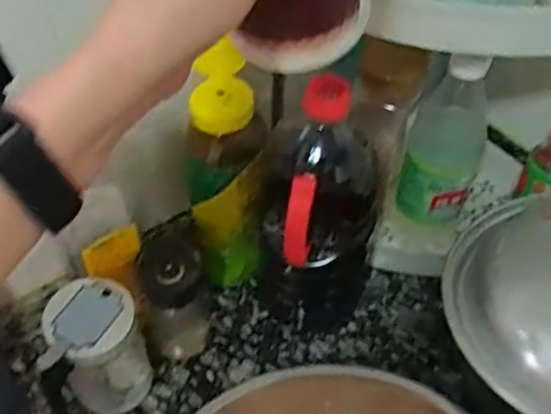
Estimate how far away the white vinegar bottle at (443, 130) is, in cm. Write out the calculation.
Endpoints: (457, 54), (430, 226)
Real span ≈ 16.3 cm
Apparent span = √((457 - 430)² + (226 - 54)²) = 174 px
Focal length ≈ 670 px
Distance = focal length · real span / apparent span = 670 · 16.3 / 174 = 62.8 cm
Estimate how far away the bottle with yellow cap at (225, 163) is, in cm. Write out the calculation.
Endpoints: (232, 43), (219, 287)
Real span ≈ 23.1 cm
Apparent span = √((232 - 219)² + (287 - 43)²) = 244 px
Distance = focal length · real span / apparent span = 670 · 23.1 / 244 = 63.4 cm
